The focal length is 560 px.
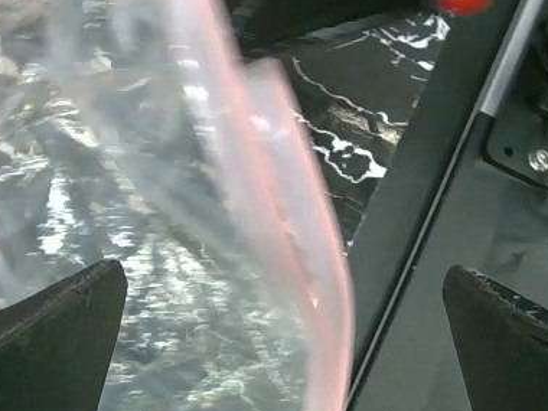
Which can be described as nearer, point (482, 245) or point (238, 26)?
point (238, 26)

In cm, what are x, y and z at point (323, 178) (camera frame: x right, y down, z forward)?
(3.2, -1.8, 36.1)

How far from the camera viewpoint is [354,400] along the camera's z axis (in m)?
0.334

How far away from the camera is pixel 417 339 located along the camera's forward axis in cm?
34.2

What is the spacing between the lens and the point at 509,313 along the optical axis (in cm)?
11.1

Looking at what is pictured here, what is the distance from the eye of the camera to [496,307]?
116mm

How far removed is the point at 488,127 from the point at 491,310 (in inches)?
11.16

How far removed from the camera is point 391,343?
0.342 m

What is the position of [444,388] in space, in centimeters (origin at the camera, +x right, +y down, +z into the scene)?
(10.3, 11.1, 33.5)

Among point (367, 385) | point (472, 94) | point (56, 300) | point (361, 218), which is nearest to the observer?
point (56, 300)

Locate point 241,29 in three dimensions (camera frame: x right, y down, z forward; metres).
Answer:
(-0.009, -0.051, 0.165)

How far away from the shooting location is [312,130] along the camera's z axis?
14.54 inches

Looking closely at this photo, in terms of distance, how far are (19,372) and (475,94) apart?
14.28 inches

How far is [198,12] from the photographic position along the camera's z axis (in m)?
0.154

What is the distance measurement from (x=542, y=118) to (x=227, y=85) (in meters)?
0.291

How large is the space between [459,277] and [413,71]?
27.1 cm

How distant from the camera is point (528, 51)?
14.91 inches

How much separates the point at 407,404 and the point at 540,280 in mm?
116

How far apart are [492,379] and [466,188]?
0.265m

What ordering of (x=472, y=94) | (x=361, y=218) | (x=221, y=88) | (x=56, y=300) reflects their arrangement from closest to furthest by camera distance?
(x=56, y=300), (x=221, y=88), (x=361, y=218), (x=472, y=94)

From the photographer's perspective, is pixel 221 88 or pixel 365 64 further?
pixel 365 64

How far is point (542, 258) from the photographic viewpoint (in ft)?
1.161

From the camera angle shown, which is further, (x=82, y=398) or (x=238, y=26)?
(x=238, y=26)
